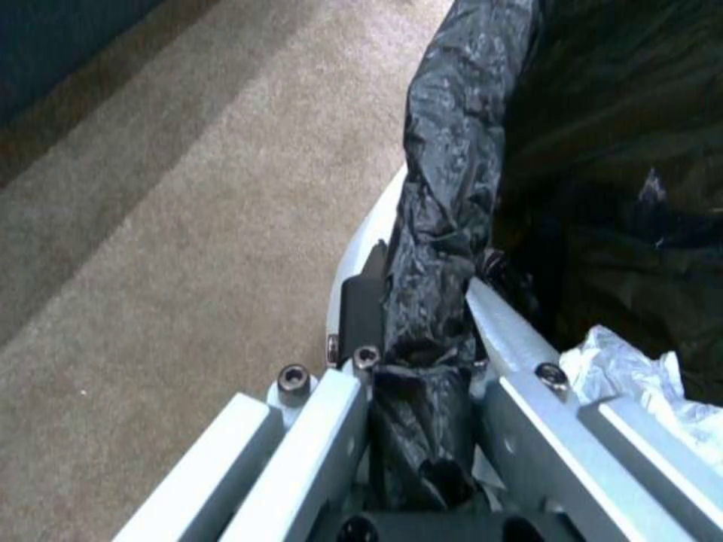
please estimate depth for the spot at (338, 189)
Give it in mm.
Looks like 551 mm.

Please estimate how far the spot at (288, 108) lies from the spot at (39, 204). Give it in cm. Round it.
Roughly 34 cm.

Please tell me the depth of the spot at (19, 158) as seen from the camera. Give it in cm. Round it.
I'd say 45 cm.

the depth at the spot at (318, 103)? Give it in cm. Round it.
I'd estimate 60 cm.

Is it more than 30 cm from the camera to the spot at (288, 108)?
yep

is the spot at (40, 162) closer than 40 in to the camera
yep

